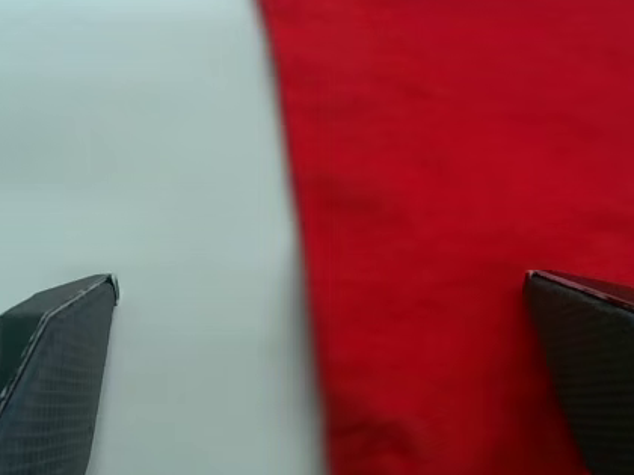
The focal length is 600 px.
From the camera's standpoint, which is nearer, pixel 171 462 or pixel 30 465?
pixel 30 465

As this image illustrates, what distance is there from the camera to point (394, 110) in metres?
0.123

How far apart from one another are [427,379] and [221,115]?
67mm

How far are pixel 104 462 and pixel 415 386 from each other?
0.158 ft

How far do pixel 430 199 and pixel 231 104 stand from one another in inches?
1.80

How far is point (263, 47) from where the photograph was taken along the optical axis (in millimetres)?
134

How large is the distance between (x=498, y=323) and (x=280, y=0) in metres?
0.091

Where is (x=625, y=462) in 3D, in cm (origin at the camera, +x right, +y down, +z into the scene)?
(3.8, 2.8, 7.6)

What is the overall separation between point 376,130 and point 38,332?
7.7cm

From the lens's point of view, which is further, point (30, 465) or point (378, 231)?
point (378, 231)

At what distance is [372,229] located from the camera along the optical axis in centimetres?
10.7

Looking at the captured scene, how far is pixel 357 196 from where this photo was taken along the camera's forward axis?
110mm

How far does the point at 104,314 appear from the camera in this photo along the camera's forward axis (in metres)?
0.090

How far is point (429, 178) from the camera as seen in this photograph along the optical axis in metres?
0.113

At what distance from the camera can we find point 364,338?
0.095 m

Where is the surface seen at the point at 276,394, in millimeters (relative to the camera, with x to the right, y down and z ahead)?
(-6, 24, 92)

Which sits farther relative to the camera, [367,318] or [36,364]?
[367,318]

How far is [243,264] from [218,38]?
0.197 feet

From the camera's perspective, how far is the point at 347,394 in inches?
3.56

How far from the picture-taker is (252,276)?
102 millimetres

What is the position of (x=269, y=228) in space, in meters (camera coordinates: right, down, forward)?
(-0.009, -0.002, 0.107)
